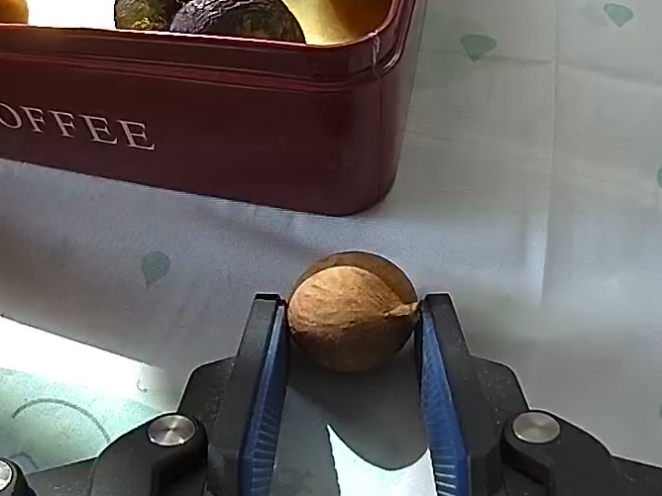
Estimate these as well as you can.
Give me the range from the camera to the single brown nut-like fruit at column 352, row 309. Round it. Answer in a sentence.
The camera sees the single brown nut-like fruit at column 352, row 309 at a depth of 0.11 m.
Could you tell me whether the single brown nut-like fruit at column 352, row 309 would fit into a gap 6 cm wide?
yep
